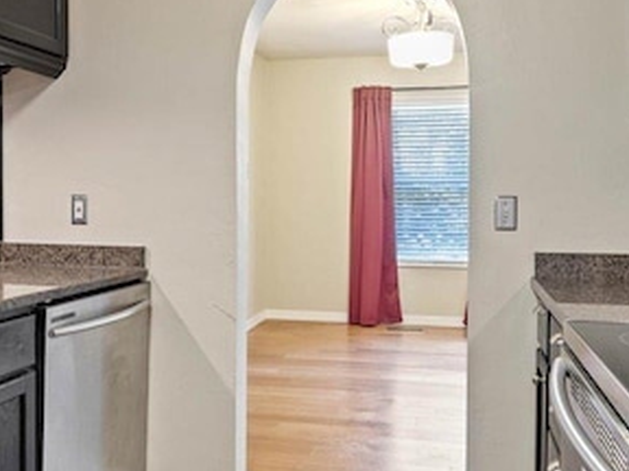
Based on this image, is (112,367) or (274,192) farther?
(274,192)

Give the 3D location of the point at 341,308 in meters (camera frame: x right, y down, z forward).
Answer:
(0.25, 0.66, 6.30)

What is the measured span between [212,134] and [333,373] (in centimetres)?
236

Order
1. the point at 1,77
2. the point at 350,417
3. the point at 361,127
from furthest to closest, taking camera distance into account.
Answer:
the point at 361,127
the point at 350,417
the point at 1,77

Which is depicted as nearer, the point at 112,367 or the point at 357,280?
the point at 112,367

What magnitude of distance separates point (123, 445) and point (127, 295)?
0.53m

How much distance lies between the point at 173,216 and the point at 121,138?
37cm

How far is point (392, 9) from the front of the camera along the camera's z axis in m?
4.62

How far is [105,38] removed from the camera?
2.65m

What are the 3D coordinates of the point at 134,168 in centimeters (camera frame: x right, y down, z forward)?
(-69, -26, 264)

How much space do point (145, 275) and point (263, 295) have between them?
381cm

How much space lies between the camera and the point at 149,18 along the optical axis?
2.60m

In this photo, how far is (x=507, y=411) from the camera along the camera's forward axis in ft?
7.72

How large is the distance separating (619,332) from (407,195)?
15.9 ft

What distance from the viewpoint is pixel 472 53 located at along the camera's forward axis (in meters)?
2.32

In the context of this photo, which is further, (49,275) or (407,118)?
(407,118)

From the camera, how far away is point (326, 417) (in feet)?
11.8

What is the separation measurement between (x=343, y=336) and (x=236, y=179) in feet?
10.7

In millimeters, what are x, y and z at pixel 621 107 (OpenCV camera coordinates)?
(1011, -423, 2229)

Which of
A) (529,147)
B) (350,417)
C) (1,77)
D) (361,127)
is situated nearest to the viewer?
(529,147)

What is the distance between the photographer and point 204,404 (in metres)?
2.61

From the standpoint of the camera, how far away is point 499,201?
91.8 inches

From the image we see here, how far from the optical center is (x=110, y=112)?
2.66 meters
